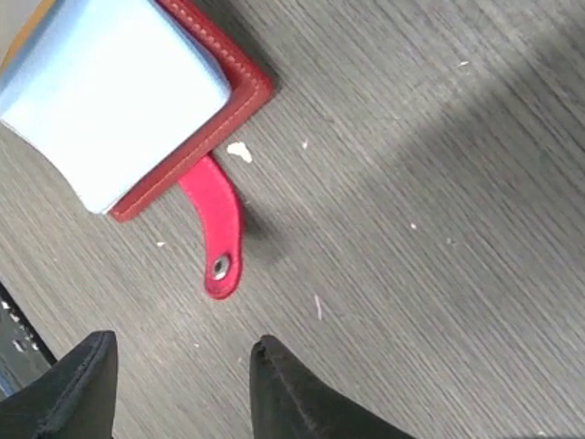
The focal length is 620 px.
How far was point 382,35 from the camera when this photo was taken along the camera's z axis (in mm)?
193

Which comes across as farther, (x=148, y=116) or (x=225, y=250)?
(x=225, y=250)

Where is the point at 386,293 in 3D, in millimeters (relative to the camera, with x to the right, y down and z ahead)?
(32, 26, 221)

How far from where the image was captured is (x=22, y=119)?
0.744 feet

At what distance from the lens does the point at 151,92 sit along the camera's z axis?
0.680ft

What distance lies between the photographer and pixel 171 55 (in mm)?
198

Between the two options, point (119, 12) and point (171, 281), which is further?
point (171, 281)

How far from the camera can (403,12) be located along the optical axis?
18.9 cm

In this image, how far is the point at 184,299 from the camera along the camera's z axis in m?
0.271

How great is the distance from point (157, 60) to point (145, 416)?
0.196m

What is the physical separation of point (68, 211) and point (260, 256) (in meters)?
0.109

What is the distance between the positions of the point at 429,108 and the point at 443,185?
2.4 cm

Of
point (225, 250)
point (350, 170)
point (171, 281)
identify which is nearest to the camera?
point (350, 170)

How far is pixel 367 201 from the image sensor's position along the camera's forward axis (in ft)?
0.699

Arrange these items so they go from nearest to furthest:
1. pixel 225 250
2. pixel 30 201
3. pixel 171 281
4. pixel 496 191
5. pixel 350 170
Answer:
1. pixel 496 191
2. pixel 350 170
3. pixel 225 250
4. pixel 171 281
5. pixel 30 201

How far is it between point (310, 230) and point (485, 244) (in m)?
0.059

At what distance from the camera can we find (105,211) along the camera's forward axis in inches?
9.64

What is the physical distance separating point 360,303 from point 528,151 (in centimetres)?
7.6

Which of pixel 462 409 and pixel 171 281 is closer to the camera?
pixel 462 409

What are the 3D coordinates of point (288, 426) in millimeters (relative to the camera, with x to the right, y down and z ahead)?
(-1, 30, 89)

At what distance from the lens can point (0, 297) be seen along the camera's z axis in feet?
1.146

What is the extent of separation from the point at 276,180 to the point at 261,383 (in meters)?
0.119

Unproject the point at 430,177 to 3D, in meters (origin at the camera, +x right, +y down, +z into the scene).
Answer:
(0.041, -0.012, 0.201)
